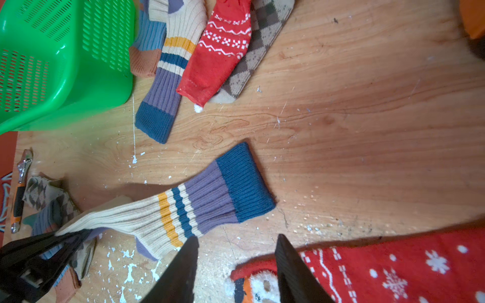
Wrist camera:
Q: Operator question: how far should I jog the arm left/right and up/down to center on the red sock @ <221, 48>, in cm? Use a full sentence.
A: For the TCP to aim directly at the red sock @ <221, 48>, the required in-plane correction is 2.2 cm to the left and 9.6 cm up.
Q: Quick one: is the green basket @ <66, 77> leftward of the tool tip? Answer yes or no.
A: Yes
Q: What distance along the pointing axis separates the jaws from the green basket @ <66, 77>, in cm? Use a full sentence.
A: Along the gripper's pointing direction, the green basket @ <66, 77> lies ahead of the fingertips by 14.5 cm.
